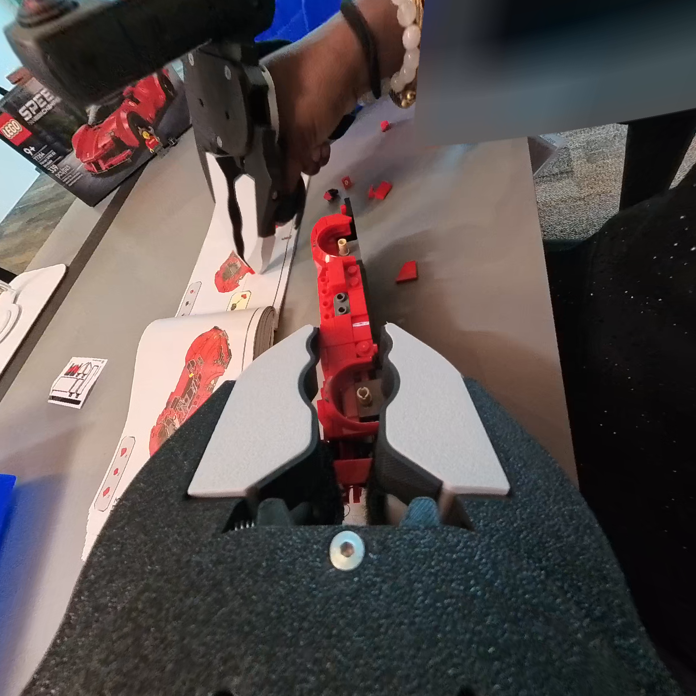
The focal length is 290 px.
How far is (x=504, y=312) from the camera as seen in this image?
7.09 inches

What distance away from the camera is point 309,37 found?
17.9 centimetres

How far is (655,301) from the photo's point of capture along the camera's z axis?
155mm

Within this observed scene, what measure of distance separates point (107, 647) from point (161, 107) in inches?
26.49

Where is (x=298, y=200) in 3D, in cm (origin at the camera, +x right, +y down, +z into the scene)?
(-3.9, -11.7, 23.1)

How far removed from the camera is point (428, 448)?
0.071 metres

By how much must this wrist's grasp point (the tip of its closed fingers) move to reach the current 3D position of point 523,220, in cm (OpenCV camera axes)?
(12.1, -8.0, 5.8)

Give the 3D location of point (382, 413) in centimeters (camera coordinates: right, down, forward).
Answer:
(1.0, 1.8, 8.2)

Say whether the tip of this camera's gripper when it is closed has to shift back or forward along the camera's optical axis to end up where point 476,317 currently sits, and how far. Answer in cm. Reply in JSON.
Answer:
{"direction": "forward", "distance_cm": 4.1}

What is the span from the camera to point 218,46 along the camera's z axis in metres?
0.156

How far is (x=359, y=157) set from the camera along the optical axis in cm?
30.2

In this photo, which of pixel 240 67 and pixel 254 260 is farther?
pixel 254 260

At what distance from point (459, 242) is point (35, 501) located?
414 mm

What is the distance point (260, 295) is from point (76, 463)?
218mm

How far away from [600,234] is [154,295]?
419 millimetres

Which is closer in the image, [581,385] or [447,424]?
[447,424]

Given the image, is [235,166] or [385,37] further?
[235,166]

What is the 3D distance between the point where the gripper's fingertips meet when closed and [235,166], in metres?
0.174

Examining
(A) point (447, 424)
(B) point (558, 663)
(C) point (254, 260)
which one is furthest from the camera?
(C) point (254, 260)

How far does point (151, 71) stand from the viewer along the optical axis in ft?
0.461

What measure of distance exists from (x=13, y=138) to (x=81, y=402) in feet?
1.447

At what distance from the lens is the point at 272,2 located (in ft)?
0.520

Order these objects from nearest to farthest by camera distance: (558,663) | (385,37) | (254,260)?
(558,663), (385,37), (254,260)

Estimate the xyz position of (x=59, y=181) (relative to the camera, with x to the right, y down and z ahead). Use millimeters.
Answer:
(-468, -270, 474)

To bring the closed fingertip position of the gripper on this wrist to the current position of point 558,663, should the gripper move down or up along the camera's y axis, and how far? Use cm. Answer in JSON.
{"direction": "down", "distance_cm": 5.0}

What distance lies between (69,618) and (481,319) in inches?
7.75

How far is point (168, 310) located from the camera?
0.305 metres
